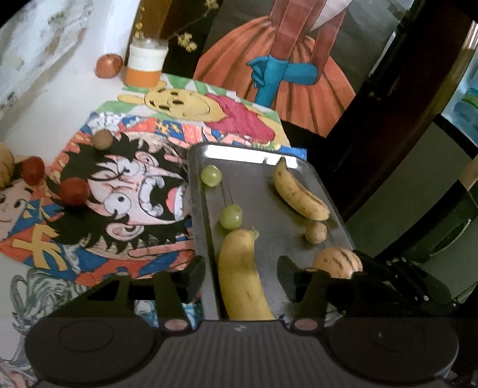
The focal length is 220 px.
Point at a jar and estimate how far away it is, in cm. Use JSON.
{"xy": [148, 53], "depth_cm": 33.5}
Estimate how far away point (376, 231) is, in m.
0.71
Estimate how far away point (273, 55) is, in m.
0.63
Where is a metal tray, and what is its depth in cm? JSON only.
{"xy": [246, 185], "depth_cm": 29.9}
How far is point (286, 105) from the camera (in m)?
0.78
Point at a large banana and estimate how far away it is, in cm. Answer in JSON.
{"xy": [299, 198], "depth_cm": 28.1}
